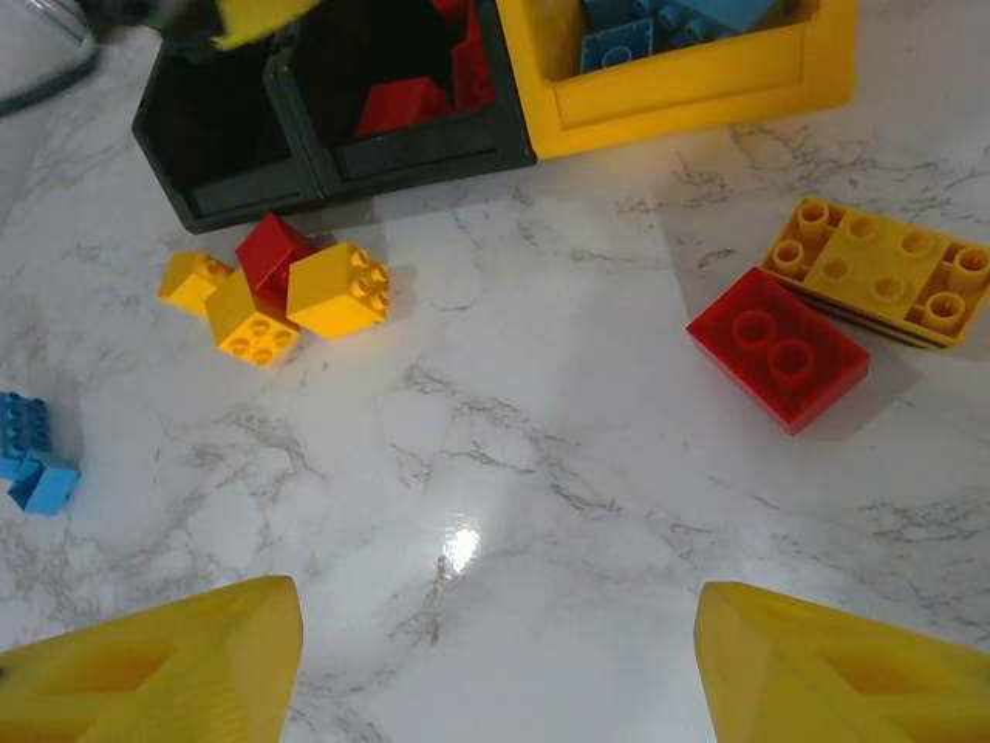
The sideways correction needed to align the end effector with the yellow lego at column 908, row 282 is one hundred twenty-six millimetres to the right.
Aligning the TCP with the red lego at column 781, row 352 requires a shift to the right.
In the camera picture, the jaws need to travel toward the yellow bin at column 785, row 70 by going up.
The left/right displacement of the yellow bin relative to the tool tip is ninety-nine millimetres to the right.
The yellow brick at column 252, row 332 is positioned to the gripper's left.
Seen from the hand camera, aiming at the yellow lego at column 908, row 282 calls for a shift up.
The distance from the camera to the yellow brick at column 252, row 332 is three hundred twenty-two millimetres.
